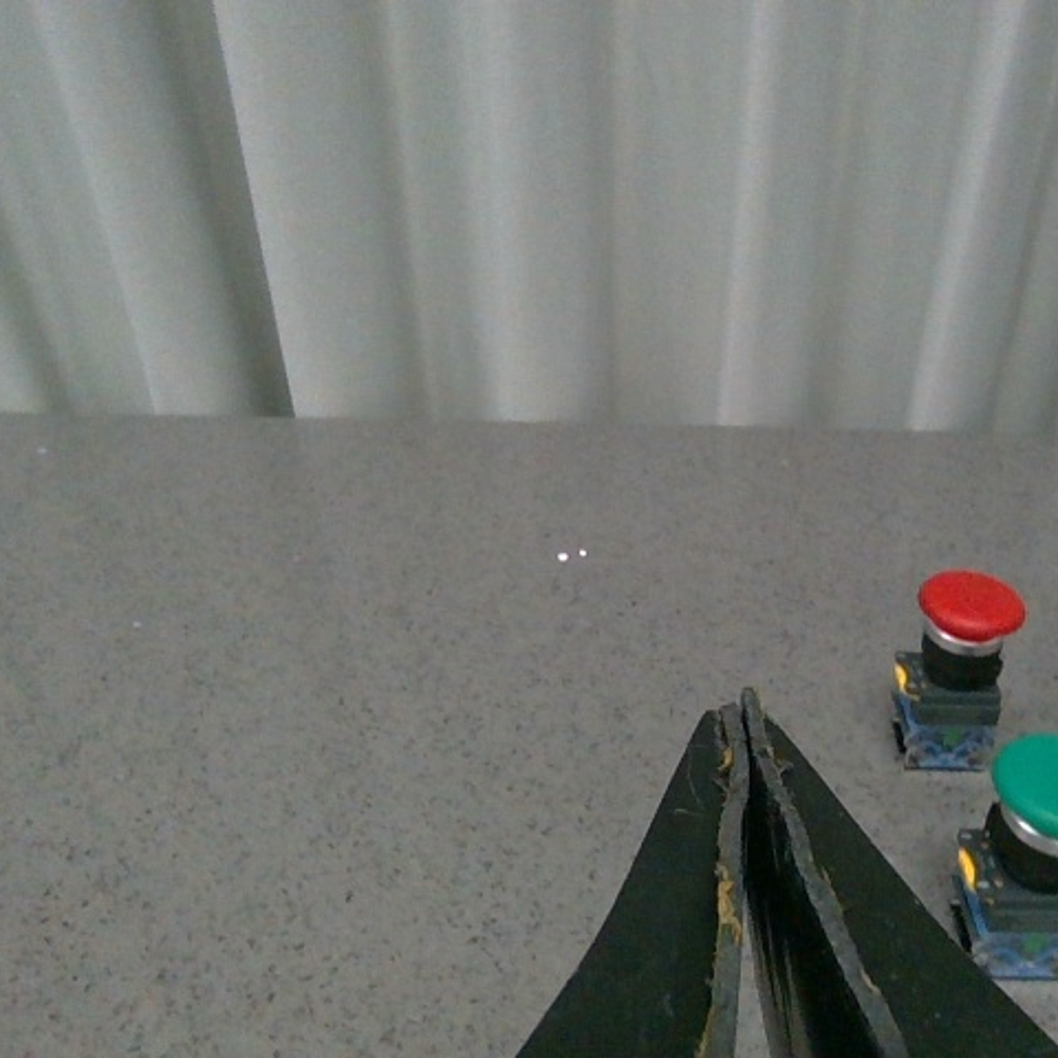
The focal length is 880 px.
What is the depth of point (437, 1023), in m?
0.263
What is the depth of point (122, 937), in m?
0.287
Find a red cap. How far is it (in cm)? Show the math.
Pixel: (966, 605)
Edge pixels: (920, 589), (1022, 624)
Span in pixels = √((1022 − 920)² + (624 − 589)²) = 108 px
Real span ≈ 3.8 cm
Depth = focal length × real span / span in pixels = 880 × 3.8 / 108 = 31.0 cm
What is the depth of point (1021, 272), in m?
0.604
